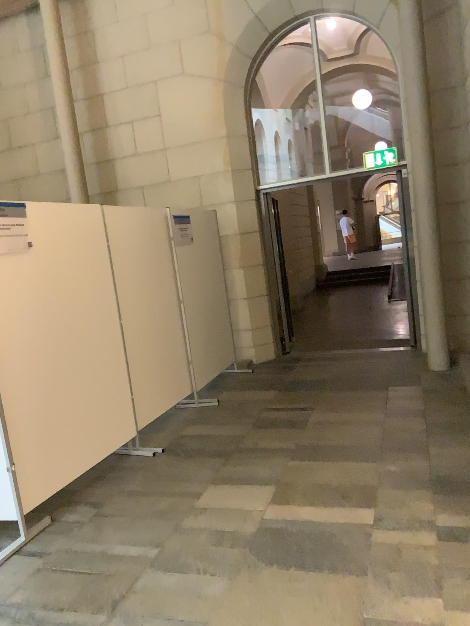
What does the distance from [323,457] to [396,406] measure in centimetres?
112

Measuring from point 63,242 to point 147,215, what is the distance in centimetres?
116

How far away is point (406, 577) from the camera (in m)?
2.24

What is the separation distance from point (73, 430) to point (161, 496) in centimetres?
72

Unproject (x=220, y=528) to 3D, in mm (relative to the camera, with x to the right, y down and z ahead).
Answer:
(-84, 1174, 2816)

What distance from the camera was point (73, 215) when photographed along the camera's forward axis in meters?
3.57

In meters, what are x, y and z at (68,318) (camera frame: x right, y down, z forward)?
(-1.10, 0.04, 3.44)

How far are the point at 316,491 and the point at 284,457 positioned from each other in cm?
56

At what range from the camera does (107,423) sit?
3781 millimetres

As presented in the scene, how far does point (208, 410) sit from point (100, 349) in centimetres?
148

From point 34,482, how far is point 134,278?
176 centimetres

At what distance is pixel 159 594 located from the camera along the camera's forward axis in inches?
91.8

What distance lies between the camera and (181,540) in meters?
2.75

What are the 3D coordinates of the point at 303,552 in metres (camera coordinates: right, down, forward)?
(0.33, 1.16, 2.51)

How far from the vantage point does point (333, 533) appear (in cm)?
264

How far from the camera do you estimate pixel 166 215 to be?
4762mm

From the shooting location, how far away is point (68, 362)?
3.41 m

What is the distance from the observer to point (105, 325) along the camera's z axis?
12.5ft
